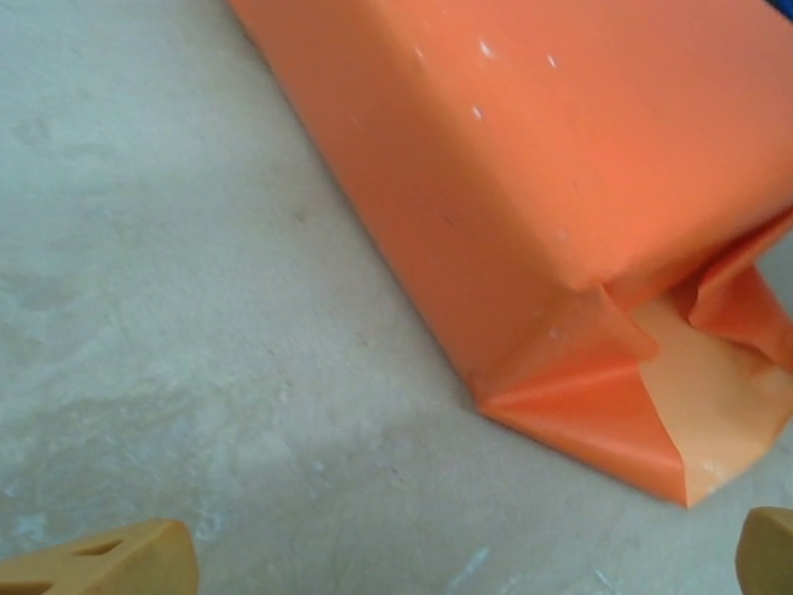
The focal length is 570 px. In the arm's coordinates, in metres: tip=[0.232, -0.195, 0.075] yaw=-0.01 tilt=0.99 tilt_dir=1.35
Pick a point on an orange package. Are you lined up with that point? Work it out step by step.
Orange package: pixel (570, 164)
Going straight down, the gripper lands at: (383, 574)
Gap right in the image ≈ 0.022 m
Gap up in the image ≈ 0.082 m
Image right, in the arm's axes = (cos(yaw), sin(yaw)) = (cos(-0.01), sin(-0.01)) = (1.000, -0.010)
Image up, in the arm's axes = (-sin(yaw), cos(yaw)) = (0.010, 1.000)
Move = gap right × image right + gap up × image up = 0.022 × (1.000, -0.010) + 0.082 × (0.010, 1.000) = (0.023, 0.082) m
Goal = tip + move = (0.232, -0.195) + (0.023, 0.082) = (0.255, -0.113) m
Length of the move = √(0.023² + 0.082²) = 0.085 m
Lined up (within 0.02 m)? 0.085 ≥ 0.02, so no
